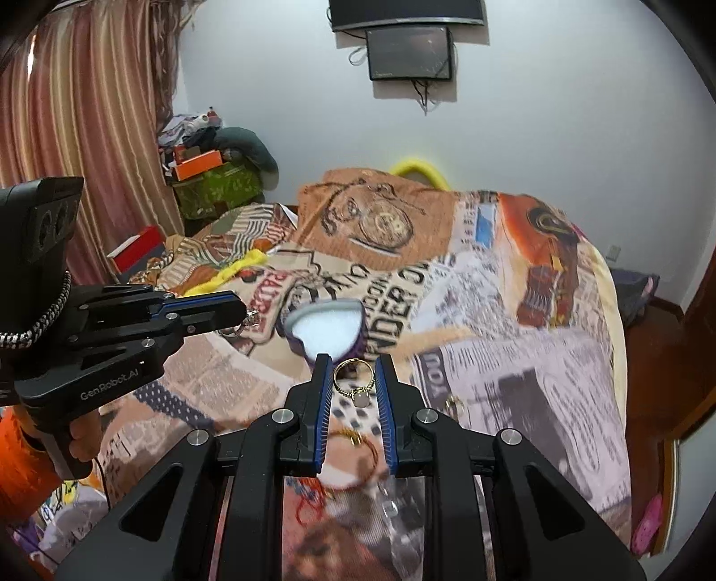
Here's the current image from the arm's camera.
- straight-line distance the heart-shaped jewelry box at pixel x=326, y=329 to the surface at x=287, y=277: 0.15 m
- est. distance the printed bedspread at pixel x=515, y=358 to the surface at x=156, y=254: 1.23 m
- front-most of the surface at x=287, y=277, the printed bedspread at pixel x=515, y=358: the printed bedspread at pixel x=515, y=358
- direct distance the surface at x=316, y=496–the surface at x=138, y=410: 0.27 m
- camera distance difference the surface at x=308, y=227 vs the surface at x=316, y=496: 0.45 m
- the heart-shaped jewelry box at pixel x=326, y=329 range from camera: 0.32 m
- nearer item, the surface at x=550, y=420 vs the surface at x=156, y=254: the surface at x=550, y=420
